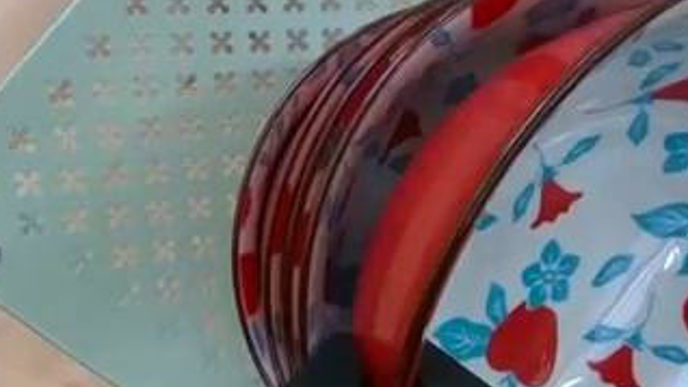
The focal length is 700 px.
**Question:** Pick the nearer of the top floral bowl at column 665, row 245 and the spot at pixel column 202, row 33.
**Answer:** the top floral bowl at column 665, row 245

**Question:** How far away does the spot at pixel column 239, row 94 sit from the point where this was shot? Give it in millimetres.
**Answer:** roughly 204 millimetres

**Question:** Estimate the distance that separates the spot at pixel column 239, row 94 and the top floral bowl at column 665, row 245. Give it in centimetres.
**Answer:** roughly 11.9 centimetres

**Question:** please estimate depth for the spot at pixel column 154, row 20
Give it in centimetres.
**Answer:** roughly 19.5 centimetres

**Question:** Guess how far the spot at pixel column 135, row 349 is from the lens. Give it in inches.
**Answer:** roughly 7.6 inches

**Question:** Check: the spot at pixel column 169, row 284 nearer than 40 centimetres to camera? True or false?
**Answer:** true

